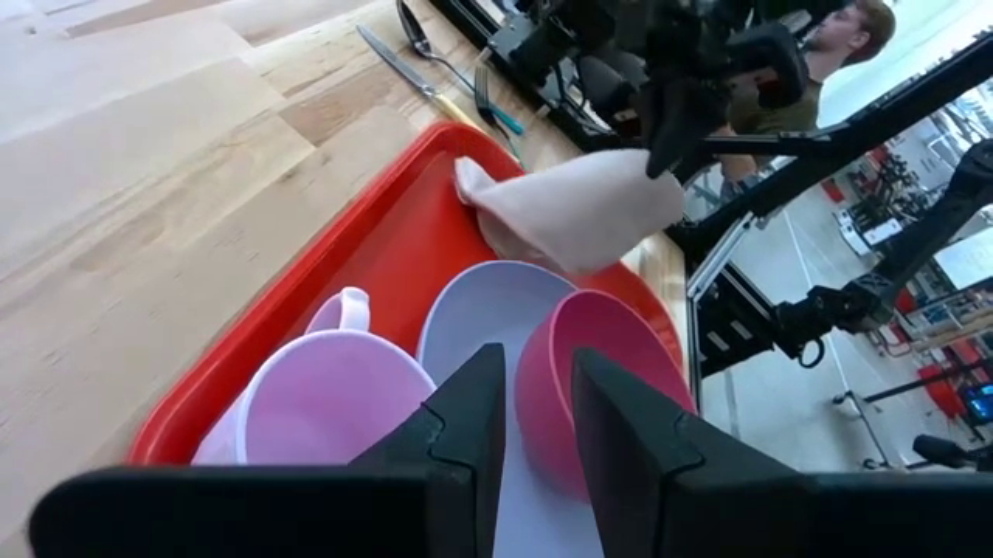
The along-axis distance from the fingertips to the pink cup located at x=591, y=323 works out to 24.9 cm.
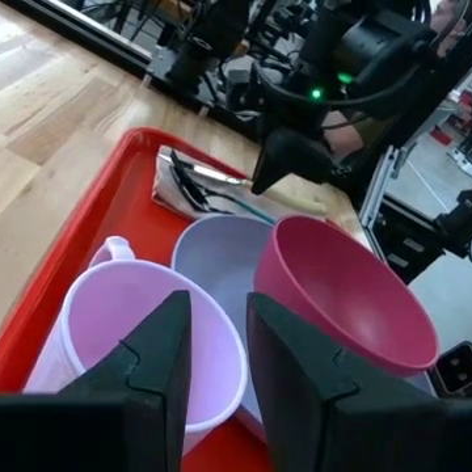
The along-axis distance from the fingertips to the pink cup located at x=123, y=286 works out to 9.4 cm.
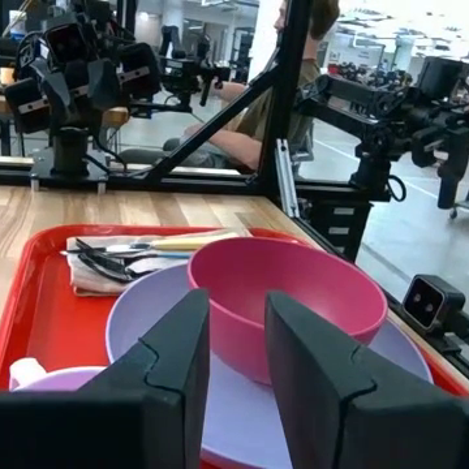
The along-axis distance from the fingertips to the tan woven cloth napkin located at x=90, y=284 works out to 28.5 cm.
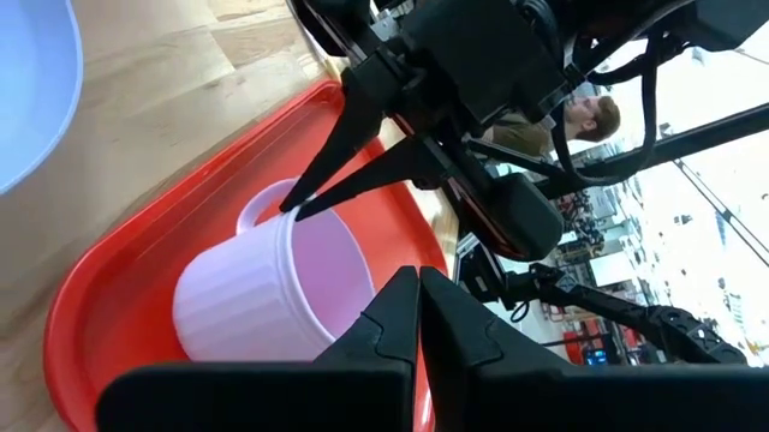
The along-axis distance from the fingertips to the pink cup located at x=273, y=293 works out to 6.4 cm.
